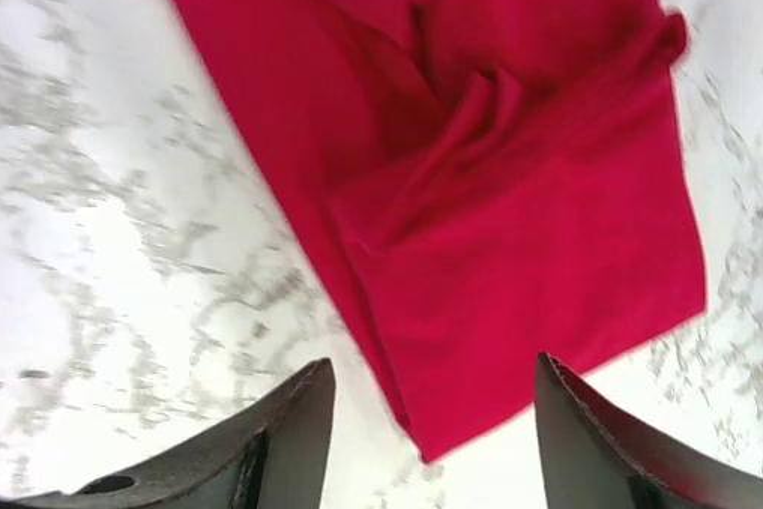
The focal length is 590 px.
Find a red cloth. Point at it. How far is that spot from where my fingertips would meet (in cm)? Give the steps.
Where the fingertips would meet: pixel (431, 369), depth ≈ 14.9 cm
Red cloth: pixel (448, 98), depth ≈ 25.3 cm
Ahead = object depth - fingertip depth = 25.3 - 14.9 = 10.4 cm
Right of the fingertips ≈ 0.6 cm
Down from the fingertips ≈ -10.3 cm
Straight-line distance = √(ahead² + right² + down²) = √(10.4² + 0.6² + (-10.3)²) = 14.6 cm
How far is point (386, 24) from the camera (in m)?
0.226
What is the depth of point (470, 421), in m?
0.299
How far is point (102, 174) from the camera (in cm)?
23.1
